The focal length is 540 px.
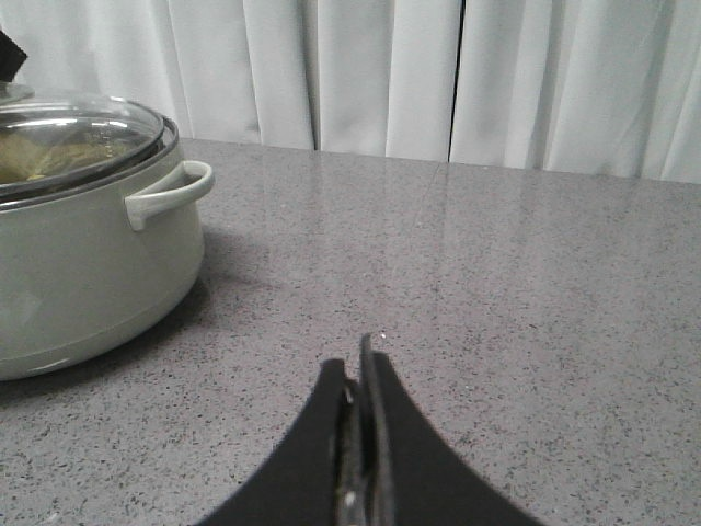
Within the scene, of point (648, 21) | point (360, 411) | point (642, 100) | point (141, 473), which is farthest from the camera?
point (642, 100)

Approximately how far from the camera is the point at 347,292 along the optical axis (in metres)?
0.472

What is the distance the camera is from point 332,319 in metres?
0.437

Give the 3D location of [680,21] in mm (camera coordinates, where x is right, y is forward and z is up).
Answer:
(374, 608, 257)

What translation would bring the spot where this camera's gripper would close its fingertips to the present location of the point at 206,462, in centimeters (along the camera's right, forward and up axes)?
(-8.5, 20.0, -9.2)

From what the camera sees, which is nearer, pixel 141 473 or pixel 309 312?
pixel 141 473

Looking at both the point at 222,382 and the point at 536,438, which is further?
the point at 222,382

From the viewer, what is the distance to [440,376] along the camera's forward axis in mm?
378

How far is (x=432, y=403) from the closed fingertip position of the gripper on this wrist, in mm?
254

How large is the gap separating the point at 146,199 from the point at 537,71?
524 millimetres

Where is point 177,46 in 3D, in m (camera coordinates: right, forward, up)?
(-0.245, 0.788, 0.296)

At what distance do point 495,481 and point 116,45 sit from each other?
803mm

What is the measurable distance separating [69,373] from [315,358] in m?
0.173

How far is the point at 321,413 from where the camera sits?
0.088 meters

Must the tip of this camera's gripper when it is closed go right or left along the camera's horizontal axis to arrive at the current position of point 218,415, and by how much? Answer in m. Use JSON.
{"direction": "left", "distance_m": 0.086}

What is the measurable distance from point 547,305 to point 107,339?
0.341 meters

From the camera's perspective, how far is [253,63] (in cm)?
76.5

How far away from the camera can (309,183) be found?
69.3 cm

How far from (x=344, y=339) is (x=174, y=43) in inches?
22.90

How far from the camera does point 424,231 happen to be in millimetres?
573

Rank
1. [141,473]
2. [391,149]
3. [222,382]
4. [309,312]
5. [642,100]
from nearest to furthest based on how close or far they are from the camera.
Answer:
[141,473]
[222,382]
[309,312]
[642,100]
[391,149]

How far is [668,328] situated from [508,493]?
219 millimetres

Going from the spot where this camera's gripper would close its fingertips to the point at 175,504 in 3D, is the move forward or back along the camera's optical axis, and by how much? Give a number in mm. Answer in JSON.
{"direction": "forward", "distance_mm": 176}

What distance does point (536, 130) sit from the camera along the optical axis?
28.06 inches

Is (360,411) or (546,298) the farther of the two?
(546,298)

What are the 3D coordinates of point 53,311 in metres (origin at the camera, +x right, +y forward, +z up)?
(-0.185, 0.341, -0.038)

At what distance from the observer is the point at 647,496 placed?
0.966 ft
